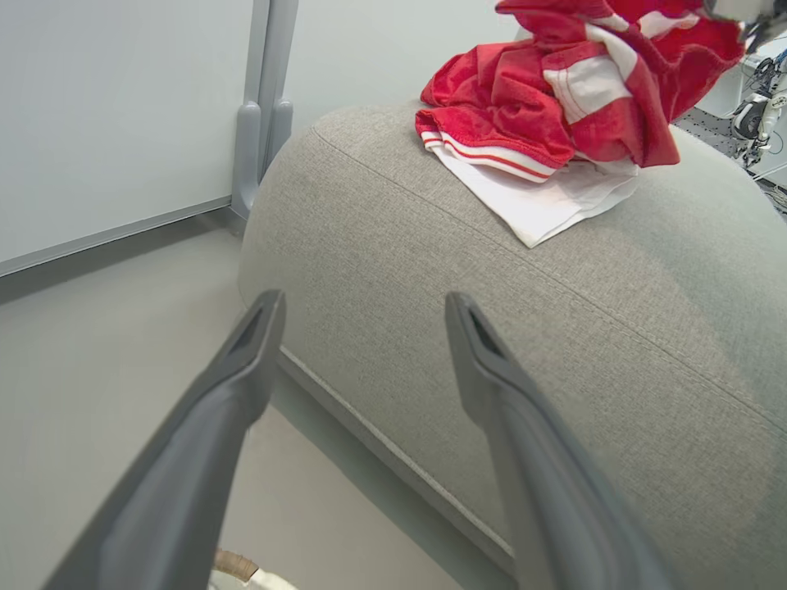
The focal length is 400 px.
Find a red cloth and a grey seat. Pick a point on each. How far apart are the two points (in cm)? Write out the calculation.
Red cloth: pixel (580, 91), depth: about 26.9 cm
Grey seat: pixel (671, 324), depth: about 24.8 cm
Gap in the image plane: about 16.5 cm
Depth gap = 26.9 - 24.8 = 2.1 cm
Total distance = sqrt(gap in the image plane^2 + depth gap^2) = sqrt(16.5^2 + 2.1^2) = 16.6 cm
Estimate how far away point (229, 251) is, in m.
0.678
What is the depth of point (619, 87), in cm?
26.5
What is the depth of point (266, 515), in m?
0.399
